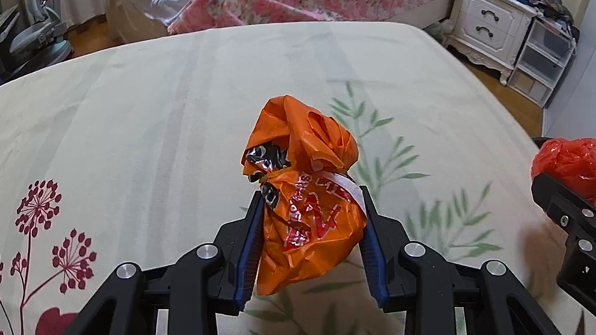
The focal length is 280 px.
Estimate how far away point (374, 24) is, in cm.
36.4
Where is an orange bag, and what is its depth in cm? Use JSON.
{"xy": [300, 155], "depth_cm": 10.1}
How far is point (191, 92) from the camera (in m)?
0.23
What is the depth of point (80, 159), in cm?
16.7
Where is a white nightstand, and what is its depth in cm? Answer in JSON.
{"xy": [491, 24], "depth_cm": 138.8}
